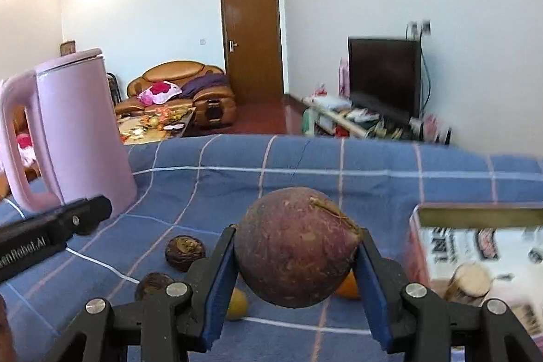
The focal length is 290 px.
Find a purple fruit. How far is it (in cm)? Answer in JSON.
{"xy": [294, 242], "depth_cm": 9.0}
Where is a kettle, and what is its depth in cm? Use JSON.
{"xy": [63, 96], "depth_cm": 23.6}
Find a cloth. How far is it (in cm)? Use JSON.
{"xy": [212, 79], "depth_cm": 336.1}
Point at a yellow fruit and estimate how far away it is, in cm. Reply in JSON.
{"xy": [237, 307], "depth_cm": 18.4}
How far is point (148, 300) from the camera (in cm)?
6.8
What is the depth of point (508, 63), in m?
0.918
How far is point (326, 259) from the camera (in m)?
0.091
